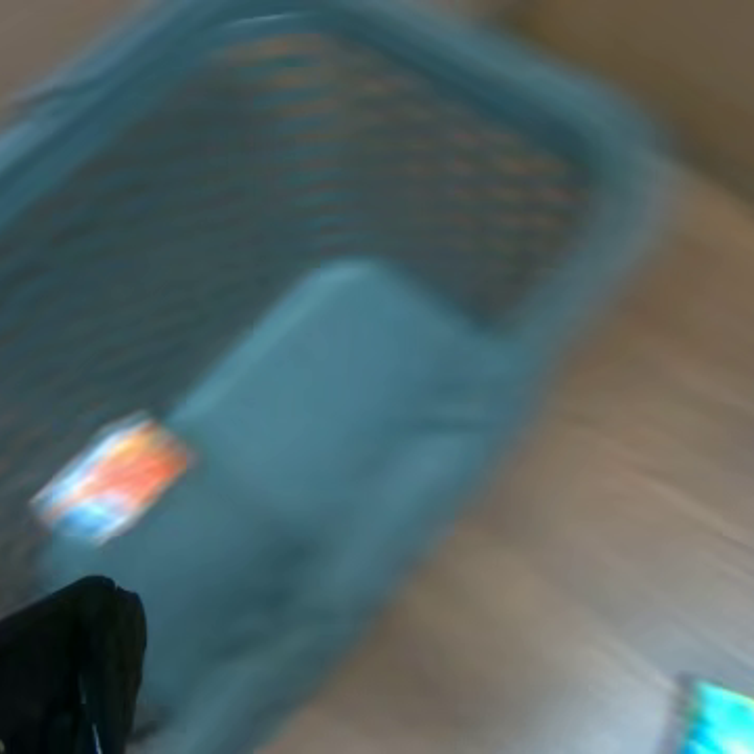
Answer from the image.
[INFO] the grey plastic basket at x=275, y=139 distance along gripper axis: 41.9 cm
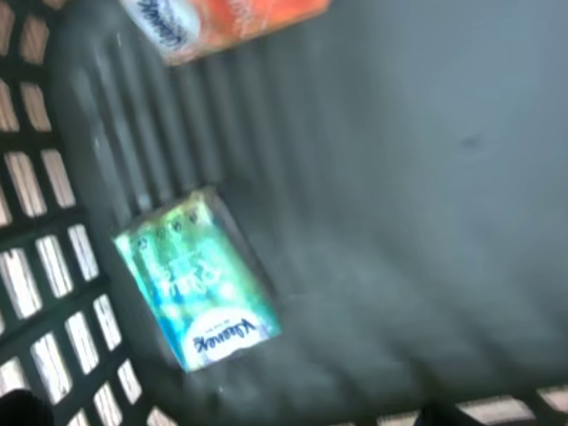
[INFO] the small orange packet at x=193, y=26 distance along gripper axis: 13.4 cm
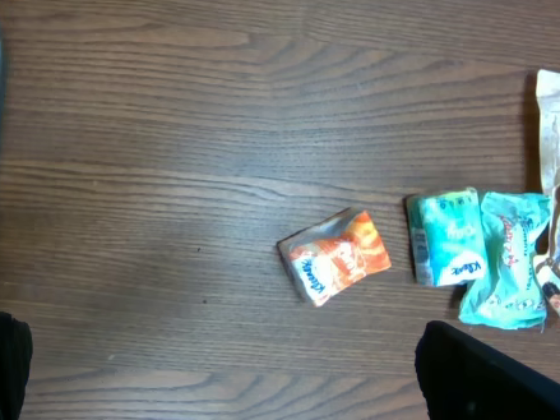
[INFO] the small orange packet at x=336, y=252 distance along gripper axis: 19.4 cm
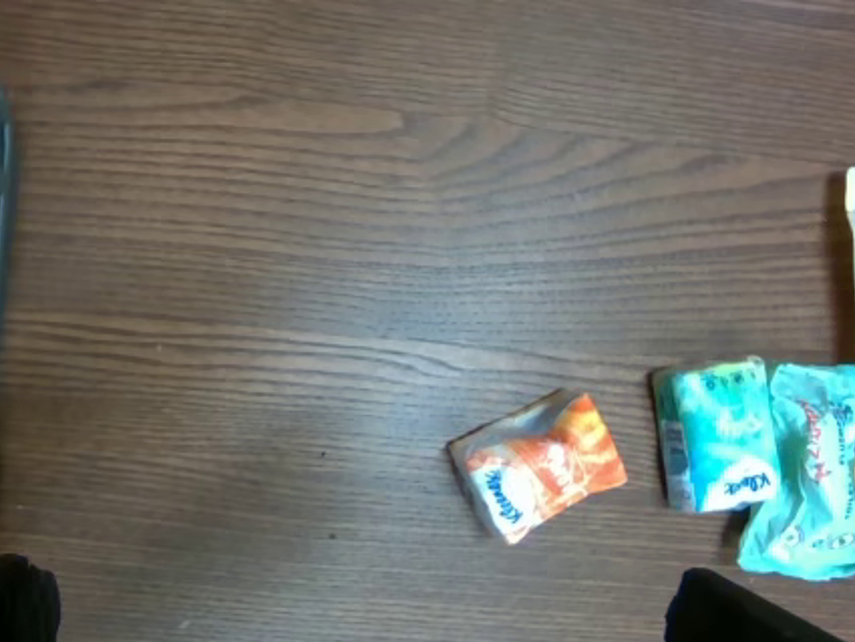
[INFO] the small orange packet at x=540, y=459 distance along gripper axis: 19.3 cm
